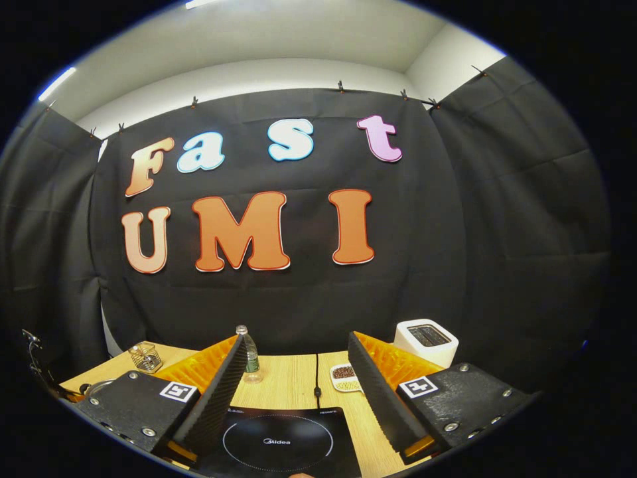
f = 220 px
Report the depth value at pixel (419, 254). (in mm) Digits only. 778
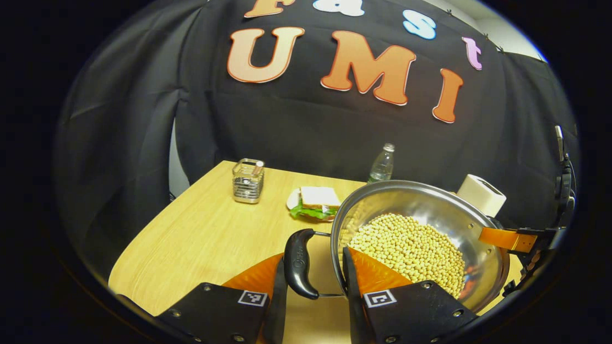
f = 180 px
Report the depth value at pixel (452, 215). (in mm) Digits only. 226
